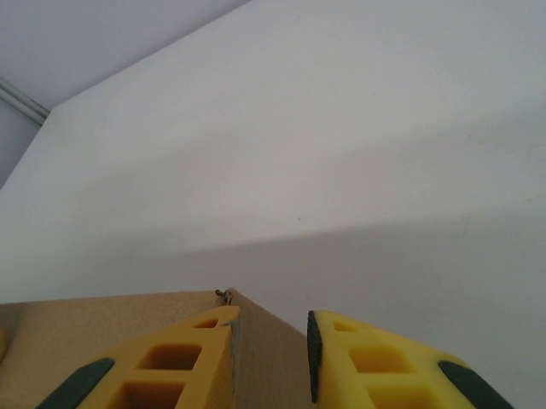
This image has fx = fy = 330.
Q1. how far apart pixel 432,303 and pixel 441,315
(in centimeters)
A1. Around 0.7 cm

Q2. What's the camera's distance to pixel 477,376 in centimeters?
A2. Around 6.0 cm

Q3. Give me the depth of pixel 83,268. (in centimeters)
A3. Around 31.7 cm

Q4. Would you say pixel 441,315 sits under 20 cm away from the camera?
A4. Yes

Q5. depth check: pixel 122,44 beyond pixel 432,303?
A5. Yes

